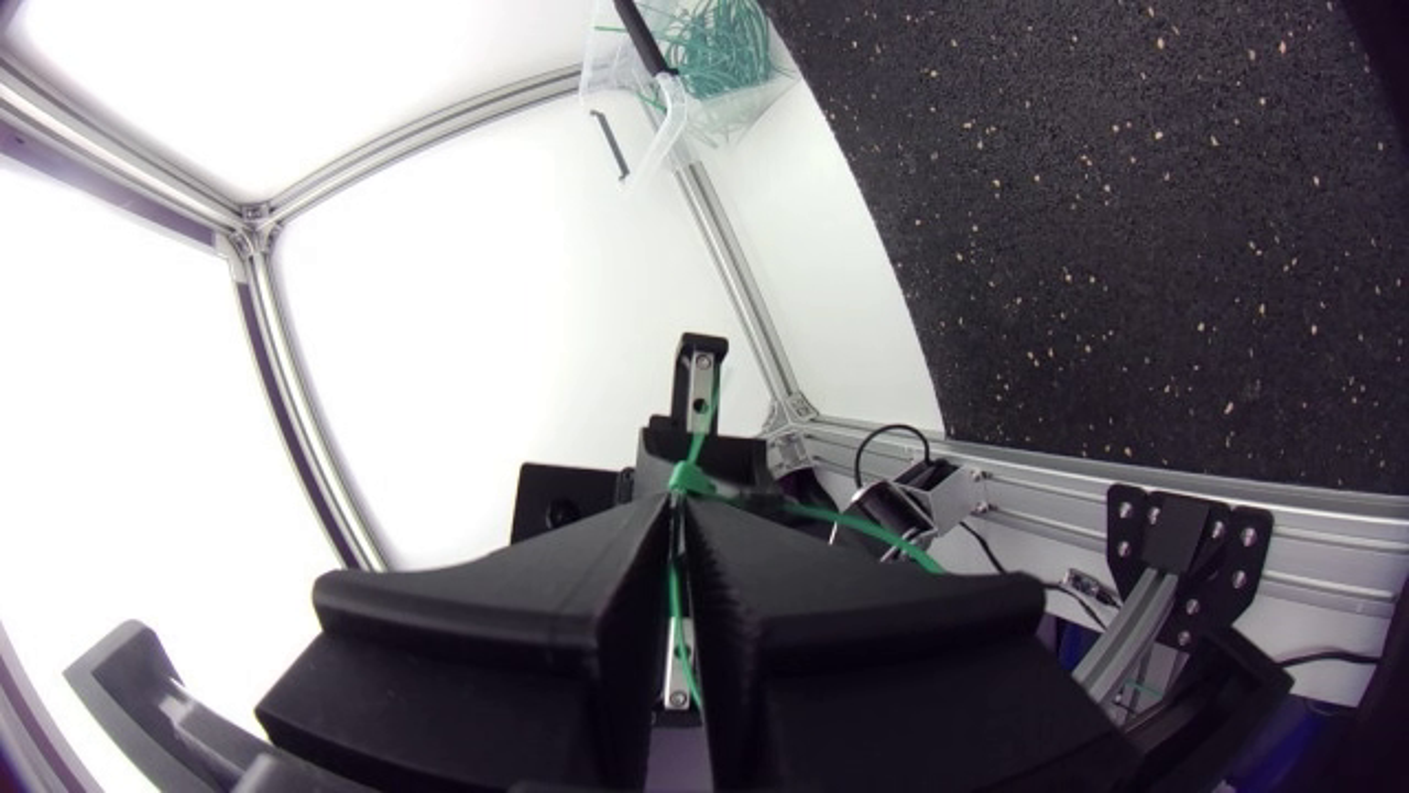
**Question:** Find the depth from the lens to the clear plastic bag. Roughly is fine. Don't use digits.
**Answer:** four hundred seventy-six millimetres

